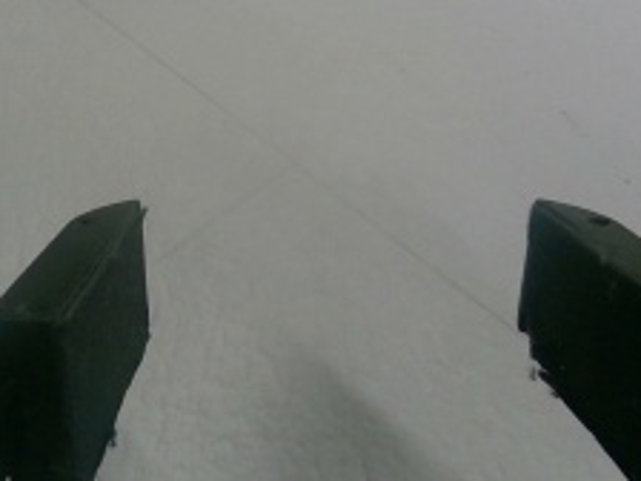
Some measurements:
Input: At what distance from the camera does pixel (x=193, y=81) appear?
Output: 19.5 cm
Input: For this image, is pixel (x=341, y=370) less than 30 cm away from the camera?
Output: Yes
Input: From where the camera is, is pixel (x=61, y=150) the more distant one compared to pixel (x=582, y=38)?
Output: No
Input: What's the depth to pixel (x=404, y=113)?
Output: 20.0 cm
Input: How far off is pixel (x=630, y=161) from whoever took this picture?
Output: 20.2 cm
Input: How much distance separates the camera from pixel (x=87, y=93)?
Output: 18.5 cm
